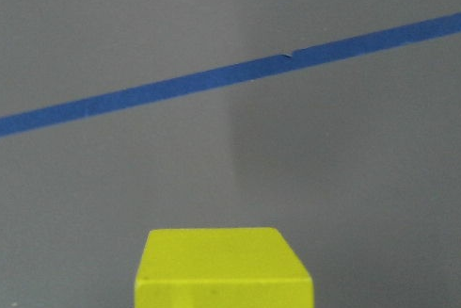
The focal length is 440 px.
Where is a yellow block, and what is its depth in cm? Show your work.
Location: (198, 272)
Endpoints: (137, 273), (308, 273)
Size in pixels = 308 - 137 = 171 px
Real size ≈ 5.1 cm
Depth = focal length · real size / size in pixels = 440 · 5.1 / 171 = 13.1 cm
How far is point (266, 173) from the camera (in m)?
0.227
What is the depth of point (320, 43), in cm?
22.4
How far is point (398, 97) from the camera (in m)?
0.226
